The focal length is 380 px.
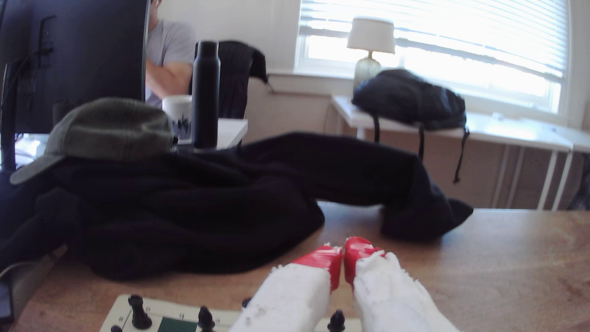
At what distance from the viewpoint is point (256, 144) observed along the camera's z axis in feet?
1.666

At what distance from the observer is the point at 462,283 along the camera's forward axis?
414 millimetres

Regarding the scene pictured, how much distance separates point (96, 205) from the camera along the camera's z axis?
363mm

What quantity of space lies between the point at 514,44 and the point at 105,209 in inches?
86.03

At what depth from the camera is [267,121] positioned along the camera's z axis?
1891 millimetres

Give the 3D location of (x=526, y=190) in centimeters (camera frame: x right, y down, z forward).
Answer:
(141.5, 10.8, 210.1)

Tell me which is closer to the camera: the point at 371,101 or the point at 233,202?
the point at 233,202

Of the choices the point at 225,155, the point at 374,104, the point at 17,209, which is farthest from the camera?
the point at 374,104

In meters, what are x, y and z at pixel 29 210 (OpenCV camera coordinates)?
(-0.349, 0.045, 0.338)

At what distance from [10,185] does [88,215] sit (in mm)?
159

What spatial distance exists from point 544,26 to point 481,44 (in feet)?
1.862

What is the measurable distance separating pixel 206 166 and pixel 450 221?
12.68 inches

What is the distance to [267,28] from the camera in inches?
68.41

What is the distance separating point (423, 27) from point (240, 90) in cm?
100.5

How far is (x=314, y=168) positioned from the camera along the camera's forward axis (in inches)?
19.60

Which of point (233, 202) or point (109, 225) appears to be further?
point (233, 202)

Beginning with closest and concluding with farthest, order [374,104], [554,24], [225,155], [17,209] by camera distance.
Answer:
[17,209] < [225,155] < [374,104] < [554,24]

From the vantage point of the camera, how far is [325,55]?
6.001 ft

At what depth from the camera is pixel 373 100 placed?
4.094ft

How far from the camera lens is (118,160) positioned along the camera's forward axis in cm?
39.0

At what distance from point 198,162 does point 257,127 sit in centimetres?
148.6

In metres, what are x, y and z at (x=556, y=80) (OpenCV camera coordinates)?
(1.598, -0.604, 1.863)

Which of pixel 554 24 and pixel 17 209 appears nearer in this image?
pixel 17 209
